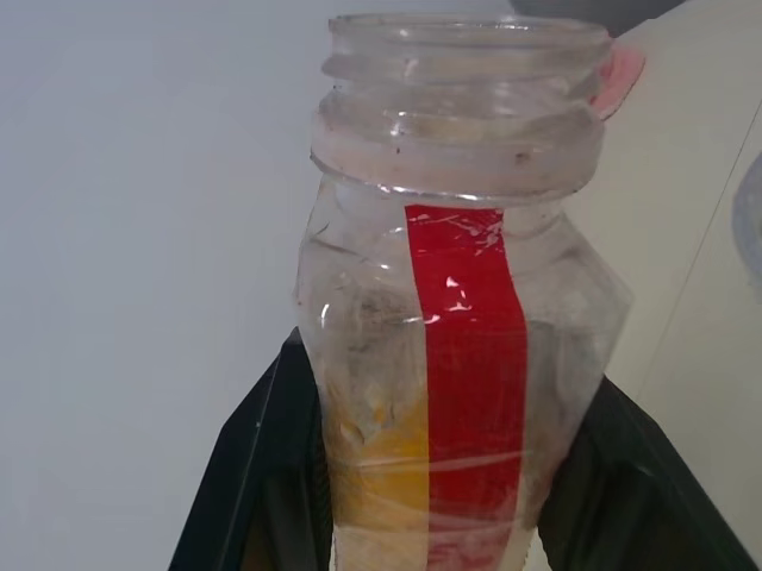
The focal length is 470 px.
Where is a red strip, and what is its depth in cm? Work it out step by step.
Pixel: (469, 300)
Opposite edges: (427, 389), (525, 383)
Apparent size = √((525 - 427)² + (389 - 383)²) = 98 px
Actual size ≈ 1.3 cm
Distance = focal length · actual size / apparent size = 470 · 1.3 / 98 = 6.2 cm
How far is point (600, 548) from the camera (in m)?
0.065
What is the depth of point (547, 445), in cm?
6.5
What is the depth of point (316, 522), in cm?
6.5
